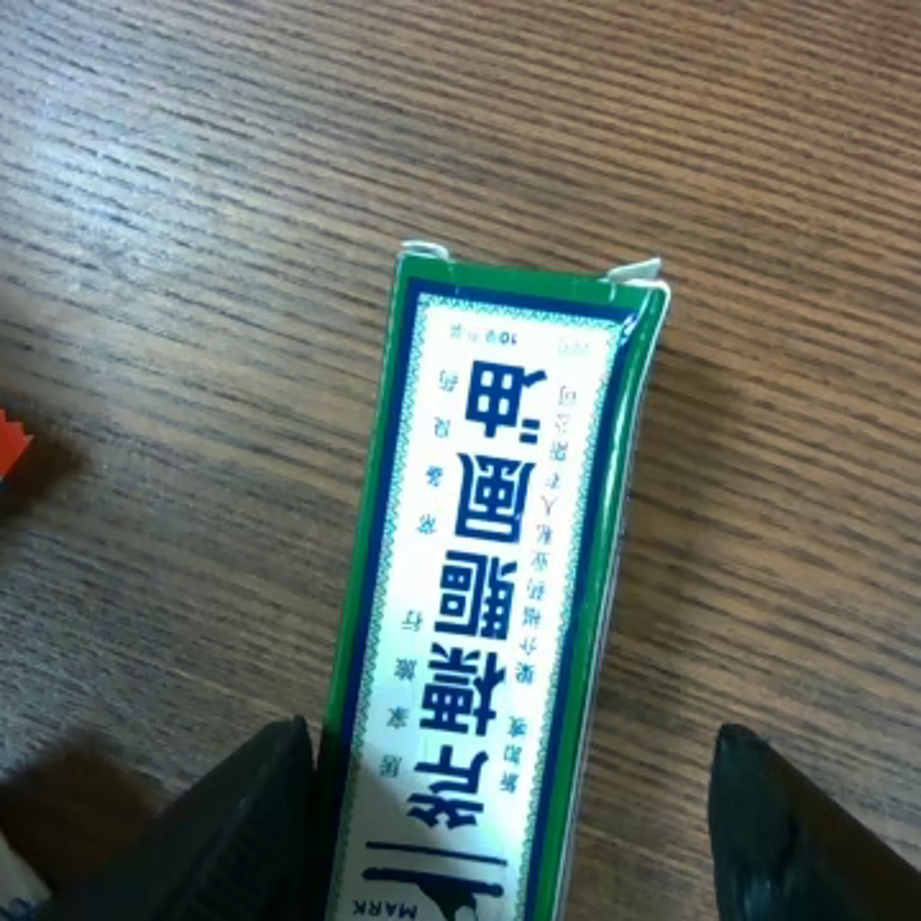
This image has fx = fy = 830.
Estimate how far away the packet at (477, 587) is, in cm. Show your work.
True size ≈ 2.8 cm
Edges: (354, 568), (607, 608)
Size in pixels = √((607 - 354)² + (608 - 568)²) = 256 px
Distance from the camera = focal length · true size / size in pixels = 830 · 2.8 / 256 = 9.1 cm
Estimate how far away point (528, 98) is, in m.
0.13
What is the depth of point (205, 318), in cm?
12.6
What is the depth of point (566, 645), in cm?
9.2
